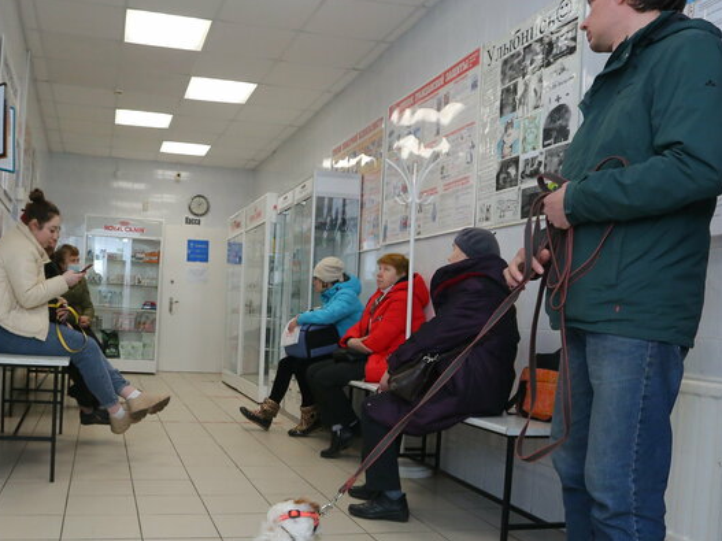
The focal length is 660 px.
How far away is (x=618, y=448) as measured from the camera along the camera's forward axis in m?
1.71

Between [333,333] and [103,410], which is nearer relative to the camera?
[103,410]

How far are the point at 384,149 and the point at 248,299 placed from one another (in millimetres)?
2907

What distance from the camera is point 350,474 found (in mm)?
3744

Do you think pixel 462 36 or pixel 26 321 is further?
pixel 462 36

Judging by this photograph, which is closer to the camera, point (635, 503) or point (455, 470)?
point (635, 503)

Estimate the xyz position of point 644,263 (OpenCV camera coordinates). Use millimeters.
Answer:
(664, -5, 1746)

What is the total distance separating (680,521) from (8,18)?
16.0 ft

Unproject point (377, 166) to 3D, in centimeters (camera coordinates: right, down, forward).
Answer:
(9, -82, 554)

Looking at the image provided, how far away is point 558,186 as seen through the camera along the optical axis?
1928 millimetres

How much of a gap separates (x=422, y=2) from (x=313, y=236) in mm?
1958

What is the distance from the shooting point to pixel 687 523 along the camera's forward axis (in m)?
2.37

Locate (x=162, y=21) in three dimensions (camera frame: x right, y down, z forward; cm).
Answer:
(-157, -193, 519)

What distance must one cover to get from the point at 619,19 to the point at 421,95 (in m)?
3.07

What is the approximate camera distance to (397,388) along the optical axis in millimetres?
2987

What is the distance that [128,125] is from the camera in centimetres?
783

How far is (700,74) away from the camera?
1.72 meters

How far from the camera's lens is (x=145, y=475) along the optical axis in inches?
135

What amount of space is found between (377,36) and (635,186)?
13.4 feet

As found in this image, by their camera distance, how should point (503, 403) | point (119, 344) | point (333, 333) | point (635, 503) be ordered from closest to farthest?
point (635, 503), point (503, 403), point (333, 333), point (119, 344)

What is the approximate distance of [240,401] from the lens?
22.1 ft

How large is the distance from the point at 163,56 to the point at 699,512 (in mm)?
5234

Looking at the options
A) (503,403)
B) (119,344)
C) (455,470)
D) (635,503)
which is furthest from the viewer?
(119,344)
